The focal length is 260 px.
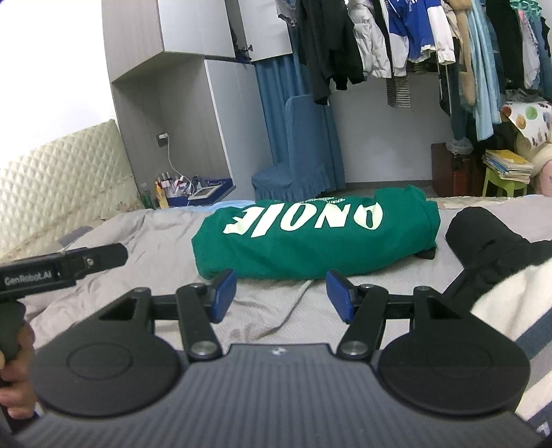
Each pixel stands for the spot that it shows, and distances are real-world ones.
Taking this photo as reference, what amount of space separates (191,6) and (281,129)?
1.348 m

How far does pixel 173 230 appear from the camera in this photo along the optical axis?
812mm

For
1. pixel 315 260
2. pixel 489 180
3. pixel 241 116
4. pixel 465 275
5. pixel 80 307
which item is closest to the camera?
pixel 465 275

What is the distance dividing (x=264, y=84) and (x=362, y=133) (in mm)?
953

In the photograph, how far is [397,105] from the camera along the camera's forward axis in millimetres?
1394

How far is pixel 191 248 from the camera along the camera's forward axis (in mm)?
678

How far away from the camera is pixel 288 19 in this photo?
1.431 m

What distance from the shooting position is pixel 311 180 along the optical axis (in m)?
1.712

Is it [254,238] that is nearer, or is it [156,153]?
[254,238]

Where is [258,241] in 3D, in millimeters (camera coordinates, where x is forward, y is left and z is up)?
(428, 35, -44)

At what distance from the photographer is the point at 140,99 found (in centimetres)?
136.6

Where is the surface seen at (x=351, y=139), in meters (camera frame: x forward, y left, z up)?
(2.097, -0.618, 0.662)

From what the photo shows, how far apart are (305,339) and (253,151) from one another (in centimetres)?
177.2

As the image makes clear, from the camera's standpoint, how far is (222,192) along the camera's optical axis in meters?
1.494

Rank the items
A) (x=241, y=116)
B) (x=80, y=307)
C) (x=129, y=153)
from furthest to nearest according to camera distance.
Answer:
1. (x=241, y=116)
2. (x=129, y=153)
3. (x=80, y=307)

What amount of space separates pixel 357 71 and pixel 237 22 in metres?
1.381

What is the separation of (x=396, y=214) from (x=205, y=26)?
5.318 feet

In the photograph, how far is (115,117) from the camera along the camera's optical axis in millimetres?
1220

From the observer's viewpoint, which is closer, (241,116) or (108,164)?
(108,164)

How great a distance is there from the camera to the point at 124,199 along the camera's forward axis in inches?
49.03

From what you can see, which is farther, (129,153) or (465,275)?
(129,153)

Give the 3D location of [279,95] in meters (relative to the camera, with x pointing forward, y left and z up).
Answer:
(2.075, 0.003, 1.057)

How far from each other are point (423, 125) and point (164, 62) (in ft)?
6.561
